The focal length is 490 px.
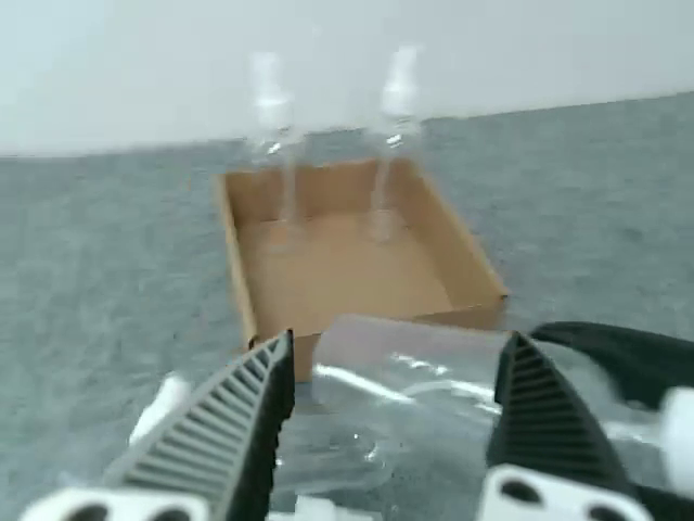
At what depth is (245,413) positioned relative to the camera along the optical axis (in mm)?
92

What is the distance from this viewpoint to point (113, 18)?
0.467m

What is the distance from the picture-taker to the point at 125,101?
52.4cm

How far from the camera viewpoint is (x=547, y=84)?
623 millimetres

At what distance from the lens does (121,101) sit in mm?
522

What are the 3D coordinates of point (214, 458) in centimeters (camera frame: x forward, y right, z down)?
(8.0, -2.0, 3.3)

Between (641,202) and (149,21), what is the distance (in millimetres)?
531

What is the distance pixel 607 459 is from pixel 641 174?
57.2 cm

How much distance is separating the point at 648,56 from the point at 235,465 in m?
0.736

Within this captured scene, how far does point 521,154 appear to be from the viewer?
1.810 ft

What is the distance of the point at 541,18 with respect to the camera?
557 millimetres

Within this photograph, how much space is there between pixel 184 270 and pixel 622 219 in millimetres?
434

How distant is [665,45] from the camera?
2.010ft

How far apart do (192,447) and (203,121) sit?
1.724ft

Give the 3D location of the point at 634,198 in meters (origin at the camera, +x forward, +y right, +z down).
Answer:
(0.527, 0.314, -0.063)

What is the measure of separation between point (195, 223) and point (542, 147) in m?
0.389

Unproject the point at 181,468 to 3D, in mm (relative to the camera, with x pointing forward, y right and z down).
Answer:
(79, -25, 33)

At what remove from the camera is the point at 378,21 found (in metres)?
0.525

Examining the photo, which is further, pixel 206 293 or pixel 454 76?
pixel 454 76
